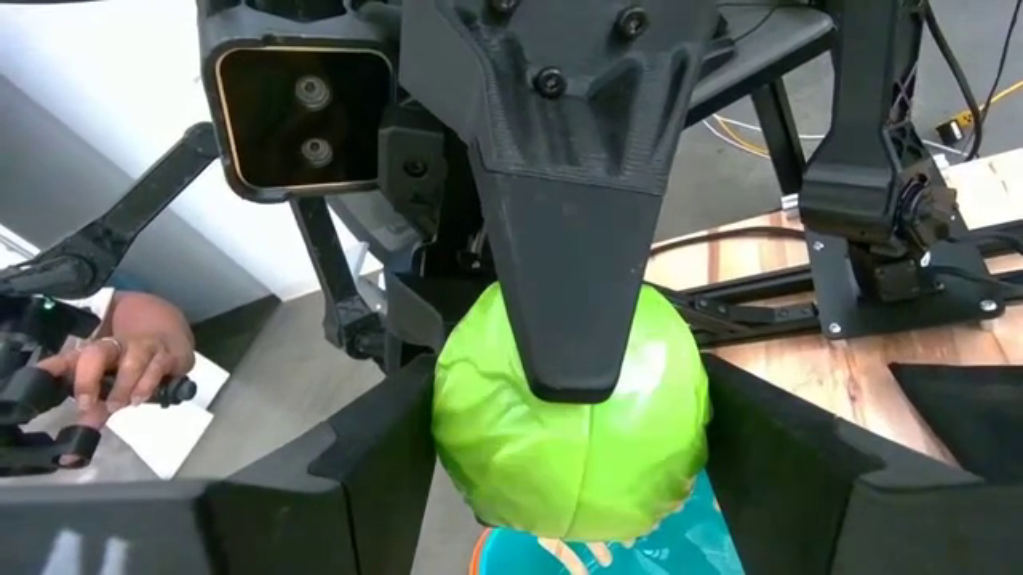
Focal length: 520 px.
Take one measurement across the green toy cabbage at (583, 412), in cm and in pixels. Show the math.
Physical size ≈ 4.8 cm
Opposite edges: (433, 411), (708, 414)
Size in pixels = √((708 − 433)² + (414 − 411)²) = 275 px
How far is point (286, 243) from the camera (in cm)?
346.1
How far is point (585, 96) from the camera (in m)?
0.081
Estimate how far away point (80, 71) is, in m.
2.613
